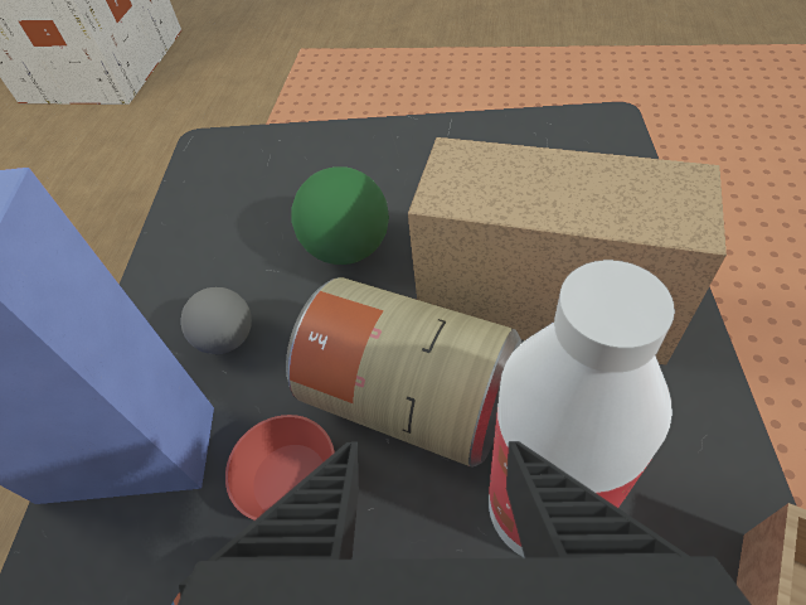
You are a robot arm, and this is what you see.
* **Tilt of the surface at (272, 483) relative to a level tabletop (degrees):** 0
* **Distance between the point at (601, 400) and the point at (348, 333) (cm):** 15
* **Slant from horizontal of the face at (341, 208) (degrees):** 39
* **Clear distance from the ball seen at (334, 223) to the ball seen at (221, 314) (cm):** 5
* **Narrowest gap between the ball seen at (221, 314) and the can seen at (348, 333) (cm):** 5
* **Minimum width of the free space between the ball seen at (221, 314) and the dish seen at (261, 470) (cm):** 6
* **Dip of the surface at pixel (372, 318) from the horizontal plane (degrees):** 2
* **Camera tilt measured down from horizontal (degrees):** 53
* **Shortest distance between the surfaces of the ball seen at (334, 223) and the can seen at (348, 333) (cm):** 4
